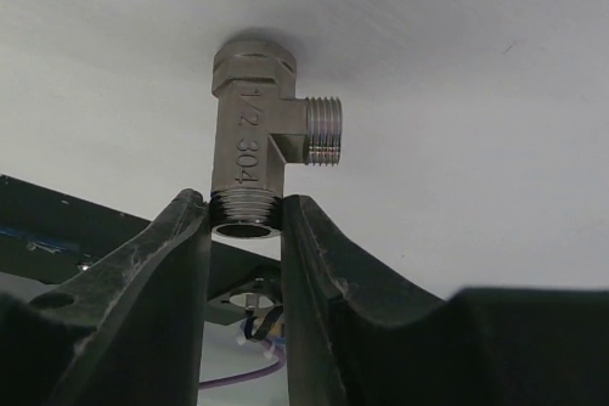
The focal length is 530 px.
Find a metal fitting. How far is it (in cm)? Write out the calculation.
Position in the image: (278, 129)
Opposite edges: (217, 138), (339, 140)
Apparent span = sqrt((339 - 217)^2 + (140 - 138)^2) = 122 px
Physical span: about 3.2 cm
Distance from the camera = focal length * physical span / apparent span = 530 * 3.2 / 122 = 13.9 cm
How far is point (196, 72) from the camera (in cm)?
17.3
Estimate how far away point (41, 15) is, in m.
0.155
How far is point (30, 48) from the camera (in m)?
0.168
